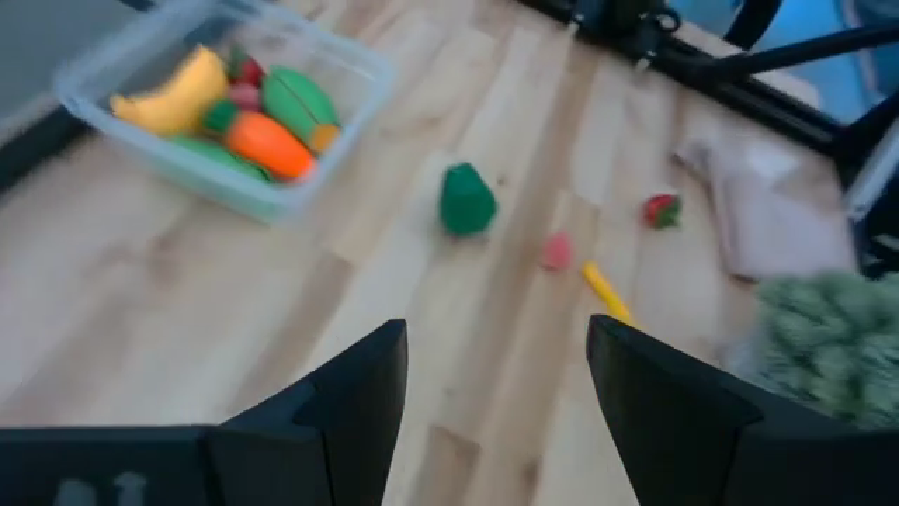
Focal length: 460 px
How should the green pod seen at column 298, row 104 be displaced, using the camera's left/right, up/down and forward/back directions, so that it sits where the orange carrot seen at column 257, row 138 is? Answer: left by 26 millimeters, down by 29 millimeters, back by 13 millimeters
Relative to the green pod seen at column 298, row 104, where is the yellow toy banana seen at column 166, row 110 along the camera's left/right, up/down and forward/back axes? Answer: left by 87 millimeters, down by 12 millimeters, back by 26 millimeters
